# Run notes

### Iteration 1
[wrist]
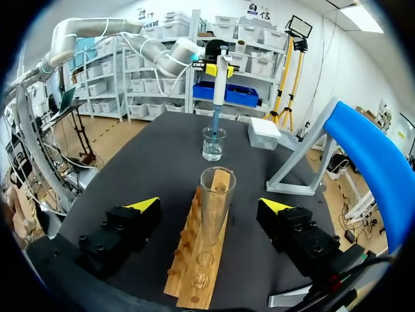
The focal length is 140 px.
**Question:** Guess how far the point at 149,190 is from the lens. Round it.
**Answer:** 1 foot

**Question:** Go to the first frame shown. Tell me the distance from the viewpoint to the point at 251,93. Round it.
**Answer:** 6 feet


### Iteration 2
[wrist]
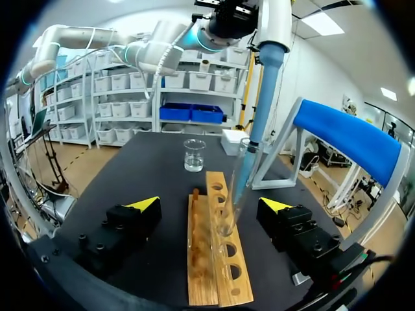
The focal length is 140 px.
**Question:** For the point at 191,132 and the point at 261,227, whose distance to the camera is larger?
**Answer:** the point at 191,132


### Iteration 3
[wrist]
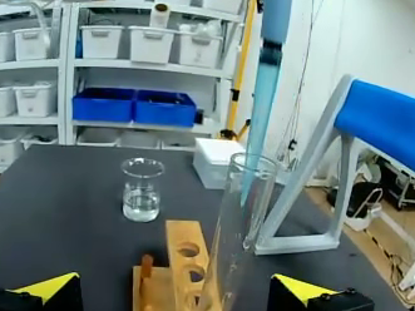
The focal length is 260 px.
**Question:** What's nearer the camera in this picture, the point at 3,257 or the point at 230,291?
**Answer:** the point at 230,291

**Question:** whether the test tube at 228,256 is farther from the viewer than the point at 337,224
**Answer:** nope


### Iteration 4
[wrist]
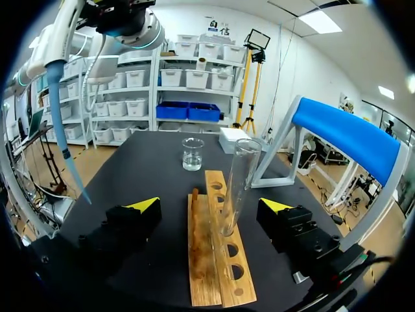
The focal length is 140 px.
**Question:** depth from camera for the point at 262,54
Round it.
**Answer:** 5 feet

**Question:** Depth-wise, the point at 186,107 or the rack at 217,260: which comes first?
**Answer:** the rack at 217,260

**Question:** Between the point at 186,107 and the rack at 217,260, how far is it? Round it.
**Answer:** 7 feet

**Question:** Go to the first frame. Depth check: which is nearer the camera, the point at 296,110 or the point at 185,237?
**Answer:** the point at 185,237

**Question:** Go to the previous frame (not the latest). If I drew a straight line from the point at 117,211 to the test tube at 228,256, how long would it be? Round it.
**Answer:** 1 foot

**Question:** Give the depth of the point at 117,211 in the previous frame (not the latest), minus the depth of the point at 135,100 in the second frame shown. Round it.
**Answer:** -4 feet

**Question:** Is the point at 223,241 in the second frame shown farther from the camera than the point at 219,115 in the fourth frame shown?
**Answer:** nope

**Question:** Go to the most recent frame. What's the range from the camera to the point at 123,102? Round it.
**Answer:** 5 feet

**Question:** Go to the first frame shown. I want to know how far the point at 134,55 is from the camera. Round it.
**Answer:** 5 feet

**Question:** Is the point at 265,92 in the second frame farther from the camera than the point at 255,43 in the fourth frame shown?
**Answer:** nope

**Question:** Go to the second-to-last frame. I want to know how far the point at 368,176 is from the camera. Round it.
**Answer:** 8 feet

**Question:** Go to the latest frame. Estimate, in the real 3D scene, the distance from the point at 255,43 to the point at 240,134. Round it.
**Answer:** 5 feet

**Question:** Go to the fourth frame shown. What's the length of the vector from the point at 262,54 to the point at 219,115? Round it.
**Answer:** 4 feet

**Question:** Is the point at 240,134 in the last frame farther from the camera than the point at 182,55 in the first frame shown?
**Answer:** yep

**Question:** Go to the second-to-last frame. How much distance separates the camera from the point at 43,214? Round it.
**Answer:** 1 foot

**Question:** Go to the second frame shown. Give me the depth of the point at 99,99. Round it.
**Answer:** 6 feet

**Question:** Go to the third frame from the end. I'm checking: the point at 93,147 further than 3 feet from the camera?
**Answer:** yep

